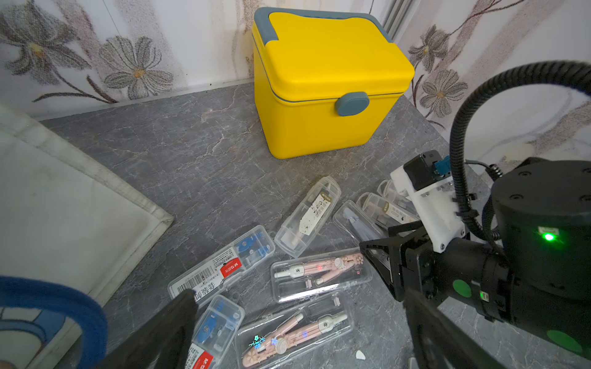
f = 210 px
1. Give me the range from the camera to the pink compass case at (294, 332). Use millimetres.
240mm
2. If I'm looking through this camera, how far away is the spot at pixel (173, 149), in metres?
0.316m
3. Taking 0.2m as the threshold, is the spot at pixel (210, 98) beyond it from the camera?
yes
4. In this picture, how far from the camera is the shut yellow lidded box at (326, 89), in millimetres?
250mm
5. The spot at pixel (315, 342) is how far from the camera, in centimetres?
24.5cm
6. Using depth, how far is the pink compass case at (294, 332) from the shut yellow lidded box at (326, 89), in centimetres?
27.1cm
